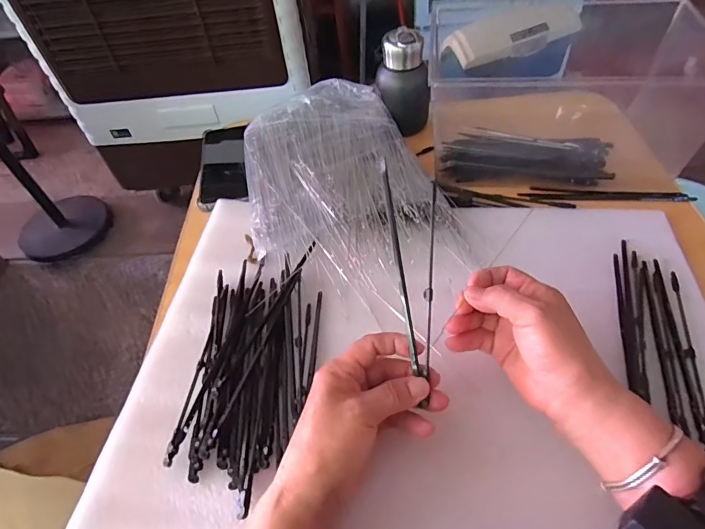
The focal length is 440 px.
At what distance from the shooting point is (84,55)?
1123 millimetres

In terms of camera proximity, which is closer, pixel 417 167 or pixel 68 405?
pixel 417 167

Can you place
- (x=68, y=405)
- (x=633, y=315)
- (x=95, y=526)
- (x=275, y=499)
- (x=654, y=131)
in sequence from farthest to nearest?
(x=68, y=405), (x=654, y=131), (x=633, y=315), (x=95, y=526), (x=275, y=499)

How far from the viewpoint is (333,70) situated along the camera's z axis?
5.472ft

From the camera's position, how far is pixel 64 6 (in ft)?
3.39

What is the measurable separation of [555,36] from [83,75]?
113.0 cm

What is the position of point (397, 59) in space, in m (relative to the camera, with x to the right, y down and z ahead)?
(0.056, -0.259, 0.559)

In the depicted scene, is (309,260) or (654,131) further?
(654,131)

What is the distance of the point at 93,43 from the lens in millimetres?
1107

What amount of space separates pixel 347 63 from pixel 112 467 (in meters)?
1.66

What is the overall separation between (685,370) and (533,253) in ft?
0.54

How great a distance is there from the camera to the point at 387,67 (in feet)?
1.87

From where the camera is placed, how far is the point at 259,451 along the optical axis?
0.35 meters

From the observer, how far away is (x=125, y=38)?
1107 millimetres

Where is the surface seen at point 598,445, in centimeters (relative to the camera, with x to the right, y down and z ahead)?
(16.4, 12.0, 29.2)

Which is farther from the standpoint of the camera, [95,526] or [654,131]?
[654,131]

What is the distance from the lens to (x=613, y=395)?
0.945 ft

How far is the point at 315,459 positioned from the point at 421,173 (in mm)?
341

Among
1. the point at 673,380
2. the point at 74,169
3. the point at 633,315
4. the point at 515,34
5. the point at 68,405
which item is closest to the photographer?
the point at 673,380

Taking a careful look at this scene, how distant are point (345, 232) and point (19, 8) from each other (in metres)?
1.12

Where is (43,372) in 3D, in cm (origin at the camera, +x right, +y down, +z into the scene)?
(-88.5, 30.9, 127.6)

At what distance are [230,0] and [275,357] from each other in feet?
3.24

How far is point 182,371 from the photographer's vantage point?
407 mm
